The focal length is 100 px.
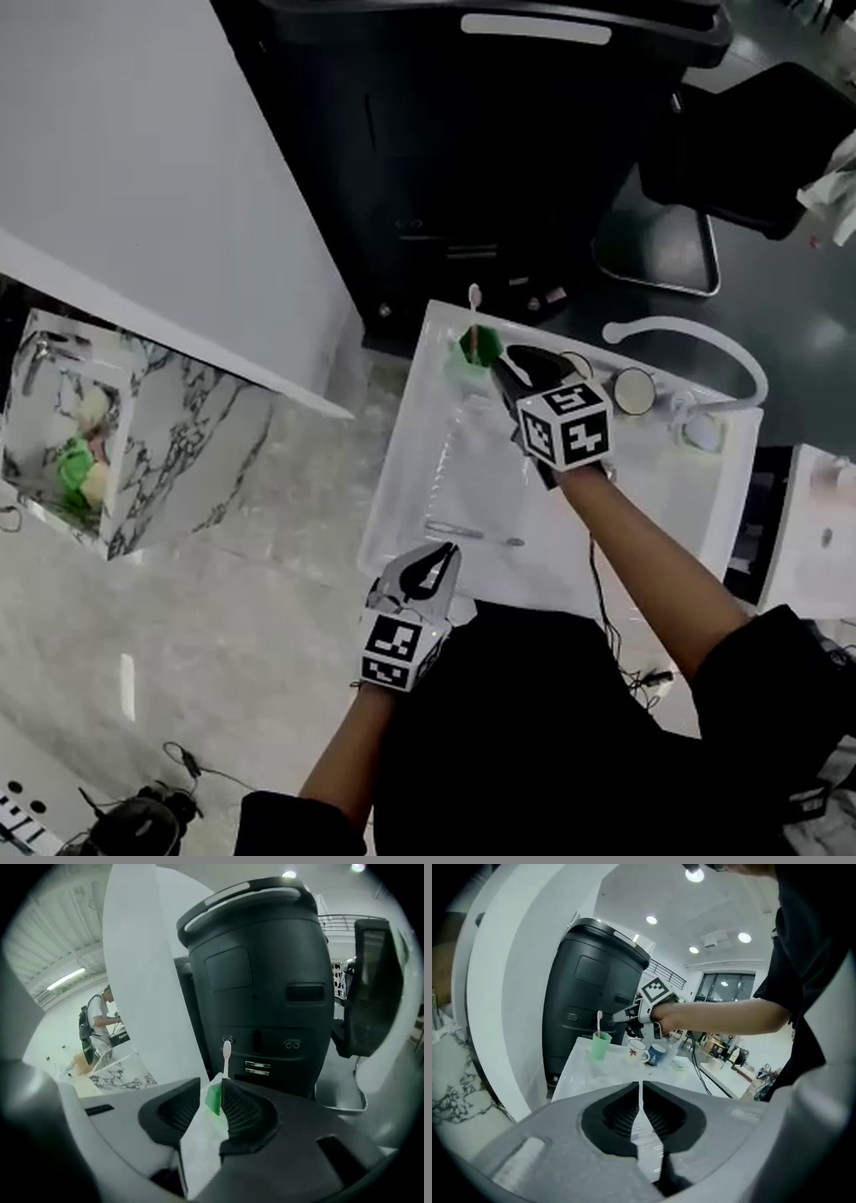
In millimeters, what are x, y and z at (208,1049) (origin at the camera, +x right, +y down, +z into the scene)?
(-9, 101, 510)

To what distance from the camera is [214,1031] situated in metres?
0.420

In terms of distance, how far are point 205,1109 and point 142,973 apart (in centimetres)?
44.9

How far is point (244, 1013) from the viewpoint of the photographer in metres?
0.311

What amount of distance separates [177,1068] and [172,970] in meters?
0.403

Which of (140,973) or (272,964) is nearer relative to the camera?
(272,964)

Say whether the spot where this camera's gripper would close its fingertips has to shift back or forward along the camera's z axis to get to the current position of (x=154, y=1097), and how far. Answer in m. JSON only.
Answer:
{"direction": "back", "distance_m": 0.051}

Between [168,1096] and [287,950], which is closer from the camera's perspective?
[168,1096]

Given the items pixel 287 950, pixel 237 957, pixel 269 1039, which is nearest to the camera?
pixel 287 950

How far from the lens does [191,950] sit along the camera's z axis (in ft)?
1.097

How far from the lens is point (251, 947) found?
218mm

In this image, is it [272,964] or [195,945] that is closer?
[272,964]

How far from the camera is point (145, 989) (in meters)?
0.291

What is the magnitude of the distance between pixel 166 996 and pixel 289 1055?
0.480 m

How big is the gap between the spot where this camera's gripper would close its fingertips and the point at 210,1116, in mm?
176

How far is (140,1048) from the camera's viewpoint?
0.309 meters

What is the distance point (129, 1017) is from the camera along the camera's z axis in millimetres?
275

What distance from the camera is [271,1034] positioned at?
288 mm

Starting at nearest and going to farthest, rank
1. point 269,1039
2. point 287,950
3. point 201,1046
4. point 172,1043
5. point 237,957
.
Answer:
point 287,950
point 237,957
point 269,1039
point 172,1043
point 201,1046

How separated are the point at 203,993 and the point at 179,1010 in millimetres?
115

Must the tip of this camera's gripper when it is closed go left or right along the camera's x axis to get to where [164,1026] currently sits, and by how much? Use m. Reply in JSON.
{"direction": "left", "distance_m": 0.160}

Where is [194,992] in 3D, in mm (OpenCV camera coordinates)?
(-73, -178, 448)

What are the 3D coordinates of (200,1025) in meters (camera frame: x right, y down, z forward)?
(-0.047, -0.021, 0.482)

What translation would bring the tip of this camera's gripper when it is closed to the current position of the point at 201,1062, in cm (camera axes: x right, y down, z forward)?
(-3.5, 10.9, 38.4)

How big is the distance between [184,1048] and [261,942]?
0.457 meters

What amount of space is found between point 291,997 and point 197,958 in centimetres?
33.9

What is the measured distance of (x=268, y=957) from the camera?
0.210 m
